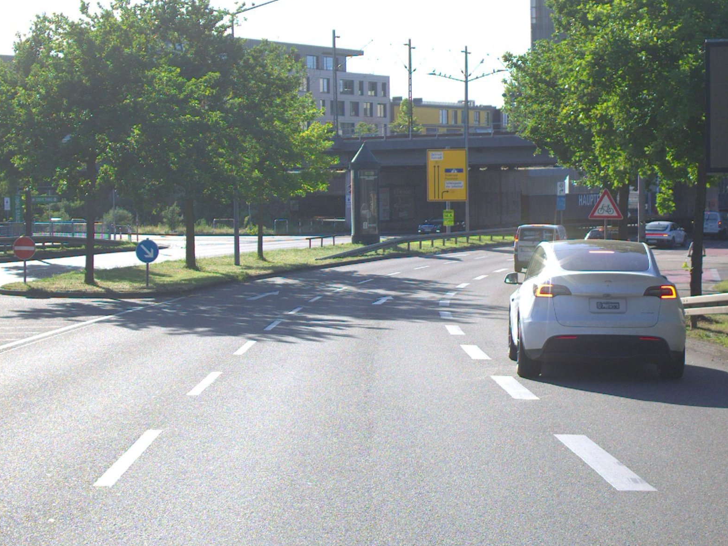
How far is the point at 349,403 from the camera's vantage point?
621 inches

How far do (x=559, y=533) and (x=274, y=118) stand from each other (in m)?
44.4

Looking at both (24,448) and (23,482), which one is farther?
(24,448)

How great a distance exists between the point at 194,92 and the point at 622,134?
44.3 ft

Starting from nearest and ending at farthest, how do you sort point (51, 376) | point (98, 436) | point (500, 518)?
point (500, 518) → point (98, 436) → point (51, 376)

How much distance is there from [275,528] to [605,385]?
9.83 m

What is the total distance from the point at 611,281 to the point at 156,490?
8289mm

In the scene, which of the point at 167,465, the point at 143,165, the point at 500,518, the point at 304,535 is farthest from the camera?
the point at 143,165

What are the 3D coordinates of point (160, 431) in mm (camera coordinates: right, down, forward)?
(-1681, 1301, 13225)

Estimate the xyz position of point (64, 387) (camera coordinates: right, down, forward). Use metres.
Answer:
(-3.17, 1.21, 16.93)

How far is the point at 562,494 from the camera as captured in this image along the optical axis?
1016cm

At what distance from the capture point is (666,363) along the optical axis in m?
17.2

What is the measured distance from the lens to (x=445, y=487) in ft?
34.2

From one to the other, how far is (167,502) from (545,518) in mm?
2256

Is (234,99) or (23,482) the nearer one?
(23,482)

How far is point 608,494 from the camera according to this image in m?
10.1

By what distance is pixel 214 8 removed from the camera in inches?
2079

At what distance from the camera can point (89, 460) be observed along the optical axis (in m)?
11.5

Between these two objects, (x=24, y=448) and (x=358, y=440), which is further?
(x=358, y=440)

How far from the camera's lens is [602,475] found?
36.1ft

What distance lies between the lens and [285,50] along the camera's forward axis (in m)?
52.9

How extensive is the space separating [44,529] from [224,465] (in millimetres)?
2756

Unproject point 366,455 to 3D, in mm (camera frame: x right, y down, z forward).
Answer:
(22, 1341, 11834)
